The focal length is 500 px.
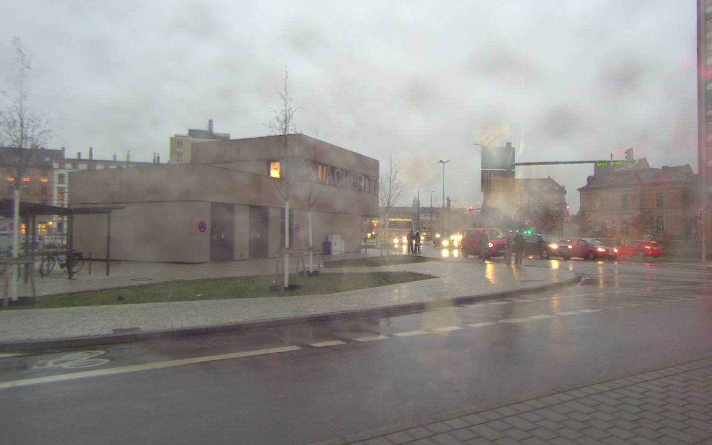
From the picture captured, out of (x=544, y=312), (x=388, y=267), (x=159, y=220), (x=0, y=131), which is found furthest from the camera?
(x=159, y=220)

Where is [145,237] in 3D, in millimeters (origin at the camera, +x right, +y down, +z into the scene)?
(-10353, 713, 24663)

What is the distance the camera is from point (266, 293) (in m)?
11.8

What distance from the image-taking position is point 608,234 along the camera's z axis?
5864cm

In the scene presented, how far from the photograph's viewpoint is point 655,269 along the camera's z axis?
184ft

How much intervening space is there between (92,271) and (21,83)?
339 inches

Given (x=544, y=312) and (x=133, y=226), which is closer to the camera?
(x=544, y=312)

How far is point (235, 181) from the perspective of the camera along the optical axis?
26089 millimetres

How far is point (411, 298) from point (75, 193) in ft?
76.7

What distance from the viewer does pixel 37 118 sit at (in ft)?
38.1

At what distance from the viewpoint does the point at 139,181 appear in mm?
24925

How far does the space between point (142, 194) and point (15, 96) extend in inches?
529

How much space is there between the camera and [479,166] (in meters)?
26.5

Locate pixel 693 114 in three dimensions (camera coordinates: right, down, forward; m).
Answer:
(49.91, -15.36, 72.93)

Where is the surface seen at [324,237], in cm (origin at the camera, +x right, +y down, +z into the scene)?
(-215, 101, 3426)

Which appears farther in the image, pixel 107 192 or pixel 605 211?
pixel 605 211

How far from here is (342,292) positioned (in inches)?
452

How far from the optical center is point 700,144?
72.2 metres

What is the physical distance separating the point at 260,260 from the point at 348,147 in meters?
16.4

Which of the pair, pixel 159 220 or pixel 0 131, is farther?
pixel 159 220

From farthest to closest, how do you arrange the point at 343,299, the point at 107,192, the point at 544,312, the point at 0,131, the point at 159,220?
the point at 107,192
the point at 159,220
the point at 0,131
the point at 343,299
the point at 544,312

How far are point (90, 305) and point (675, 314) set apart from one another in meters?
10.8

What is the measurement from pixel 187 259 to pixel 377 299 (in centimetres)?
1594
